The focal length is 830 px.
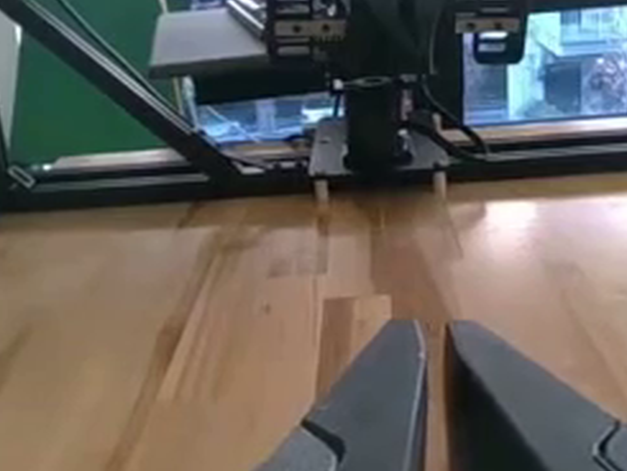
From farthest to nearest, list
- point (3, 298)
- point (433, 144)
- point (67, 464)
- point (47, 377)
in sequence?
point (433, 144), point (3, 298), point (47, 377), point (67, 464)

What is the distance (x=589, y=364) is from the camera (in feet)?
1.472

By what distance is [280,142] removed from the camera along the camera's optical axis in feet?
2.789

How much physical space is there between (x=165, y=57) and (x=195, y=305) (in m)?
0.667

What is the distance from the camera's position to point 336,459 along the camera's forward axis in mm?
68

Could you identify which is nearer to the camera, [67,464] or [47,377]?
[67,464]

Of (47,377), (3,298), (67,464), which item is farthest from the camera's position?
(3,298)

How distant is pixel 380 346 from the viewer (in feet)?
0.305

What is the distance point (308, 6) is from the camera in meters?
0.585

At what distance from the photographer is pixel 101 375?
1.609 feet

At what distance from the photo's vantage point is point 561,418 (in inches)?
2.97

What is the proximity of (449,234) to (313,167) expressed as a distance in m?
0.161

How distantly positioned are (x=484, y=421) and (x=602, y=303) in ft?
1.509

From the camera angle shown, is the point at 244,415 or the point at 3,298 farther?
the point at 3,298

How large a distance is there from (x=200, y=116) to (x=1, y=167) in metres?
0.380

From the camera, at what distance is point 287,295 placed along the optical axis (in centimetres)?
56.8

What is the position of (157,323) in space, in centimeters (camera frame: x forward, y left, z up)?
(54.4, 9.9, -5.7)

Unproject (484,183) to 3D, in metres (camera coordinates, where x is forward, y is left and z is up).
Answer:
(0.752, -0.158, 0.048)

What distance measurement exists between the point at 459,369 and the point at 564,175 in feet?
2.261

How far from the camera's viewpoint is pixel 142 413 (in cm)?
44.8

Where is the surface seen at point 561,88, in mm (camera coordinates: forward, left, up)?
(3245, -994, 588)

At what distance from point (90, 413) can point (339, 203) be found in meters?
0.340
